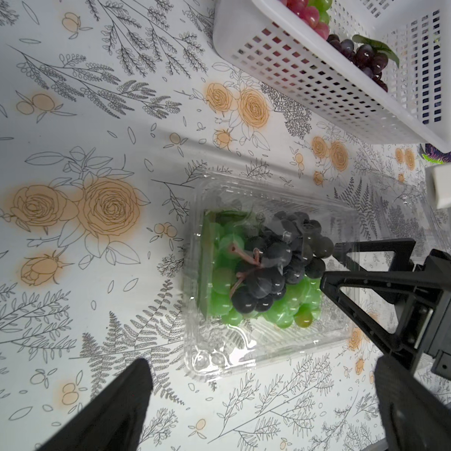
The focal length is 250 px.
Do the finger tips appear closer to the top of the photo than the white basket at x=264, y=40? No.
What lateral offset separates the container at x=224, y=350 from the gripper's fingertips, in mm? About 33 millimetres to the left, I think.
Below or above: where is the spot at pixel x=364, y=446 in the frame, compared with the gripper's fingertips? The spot at pixel x=364, y=446 appears below the gripper's fingertips in the frame.
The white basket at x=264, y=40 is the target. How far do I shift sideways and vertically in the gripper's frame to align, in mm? It's 4 millimetres to the right and 120 millimetres up in the gripper's frame.
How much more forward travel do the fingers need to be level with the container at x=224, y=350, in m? Looks like 0.102 metres.
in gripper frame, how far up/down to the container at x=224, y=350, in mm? In the gripper's frame, the vertical correction needed to align with the container at x=224, y=350 is 121 millimetres down.
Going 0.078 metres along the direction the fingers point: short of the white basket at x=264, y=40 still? Yes
